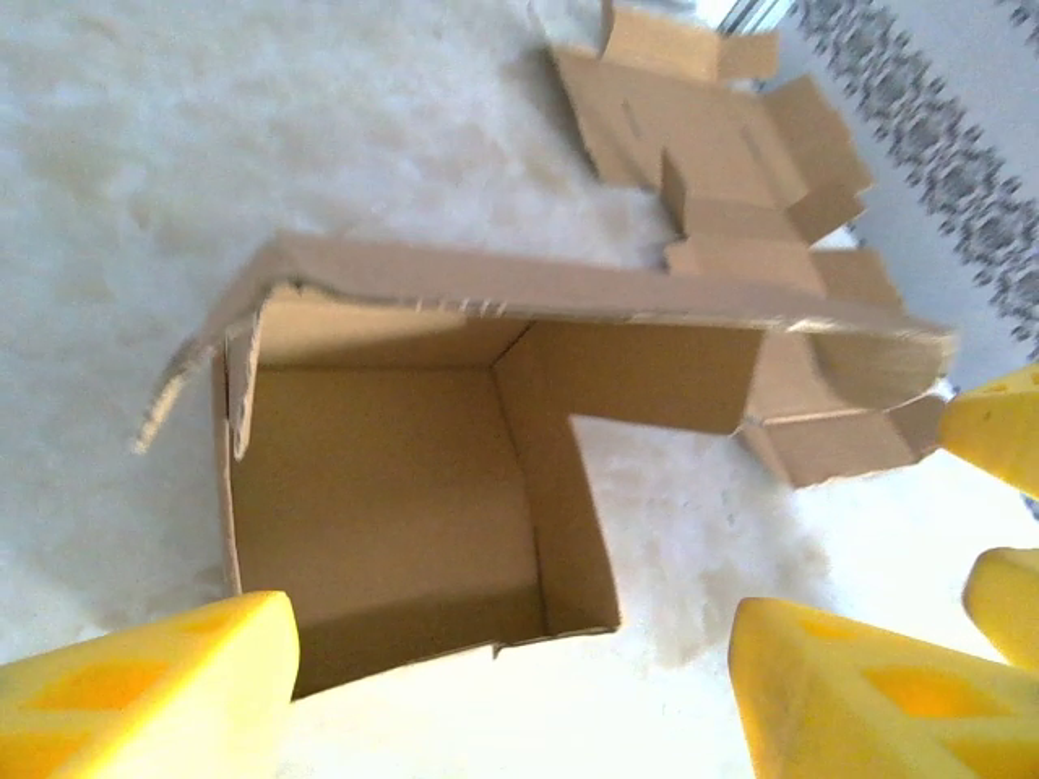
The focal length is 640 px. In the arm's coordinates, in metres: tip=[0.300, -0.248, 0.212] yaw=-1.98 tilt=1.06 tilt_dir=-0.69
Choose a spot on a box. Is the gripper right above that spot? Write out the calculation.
Box: pixel (390, 487)
Going straight down, the gripper lands at: (285, 714)
Gap right in the image ~ 0.031 m
Gap up in the image ~ 0.099 m
Image right, in the arm's axes = (cos(yaw), sin(yaw)) = (cos(-1.98), sin(-1.98)) = (-0.398, -0.917)
Image up, in the arm's axes = (-sin(yaw), cos(yaw)) = (0.917, -0.398)
Move = gap right * image right + gap up * image up = 0.031 * (-0.398, -0.917) + 0.099 * (0.917, -0.398) = (0.078, -0.068) m
Target = tip + move = (0.300, -0.248) + (0.078, -0.068) = (0.378, -0.316) m
Length of the move = sqrt(0.078**2 + (-0.068)**2) = 0.103 m
Lined up (within 0.02 m)? 0.103 >= 0.02, so no
